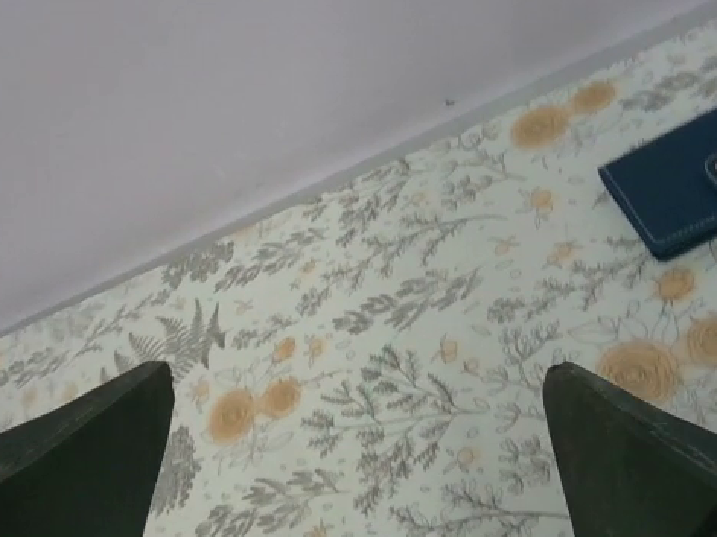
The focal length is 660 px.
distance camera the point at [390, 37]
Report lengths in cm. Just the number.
47.2
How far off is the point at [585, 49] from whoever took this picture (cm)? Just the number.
48.0
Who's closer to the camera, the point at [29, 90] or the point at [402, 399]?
point at [402, 399]
